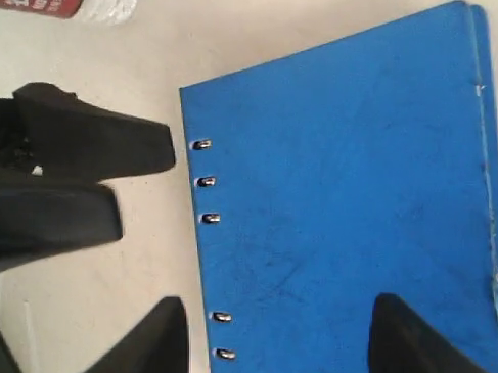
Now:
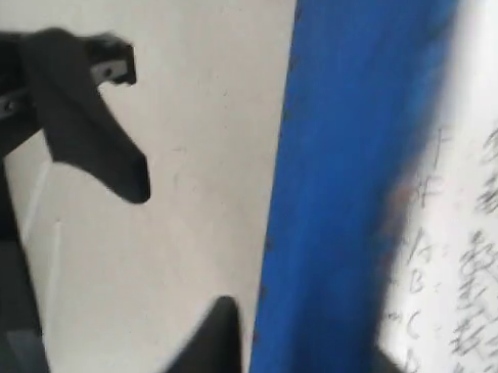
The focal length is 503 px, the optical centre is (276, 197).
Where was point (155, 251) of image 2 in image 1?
[119, 315]
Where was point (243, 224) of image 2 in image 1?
[182, 284]
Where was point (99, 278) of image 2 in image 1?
[76, 345]
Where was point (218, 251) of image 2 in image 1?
hidden
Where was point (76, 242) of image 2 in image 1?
[47, 318]
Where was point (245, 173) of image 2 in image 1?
[175, 244]
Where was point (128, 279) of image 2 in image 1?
[101, 342]
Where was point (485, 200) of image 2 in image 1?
hidden
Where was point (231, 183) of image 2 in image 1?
[166, 253]
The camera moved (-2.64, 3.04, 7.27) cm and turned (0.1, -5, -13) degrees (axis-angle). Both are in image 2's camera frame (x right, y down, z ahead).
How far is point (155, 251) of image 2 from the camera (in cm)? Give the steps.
Same point in image 1: (119, 315)
Lens distortion: small
With the camera's turn undone = (119, 315) rotated by (-0.1, 5, 13) degrees = (144, 280)
Shift in y = 280 − 251 = 29 px
Pixels from centre = 280 − 197 = 83 px
Depth = (focal length × move down − pixels from centre × move ahead) / shift = (503 × 3.04 − 83 × 7.27) / 29 = (1529.12 − 603.41) / 29 = 925.71 / 29 = 31.9 cm
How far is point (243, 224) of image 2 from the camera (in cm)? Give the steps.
Same point in image 1: (182, 284)
Lens distortion: small
With the camera's turn undone = (182, 284) rotated by (-0.1, 5, 13) degrees = (209, 266)
Shift in y = 266 − 224 = 42 px
Pixels from centre = 266 − 197 = 69 px
Depth = (focal length × move down − pixels from centre × move ahead) / shift = (503 × 3.04 − 69 × 7.27) / 42 = (1529.12 − 501.63) / 42 = 1027.49 / 42 = 24.5 cm
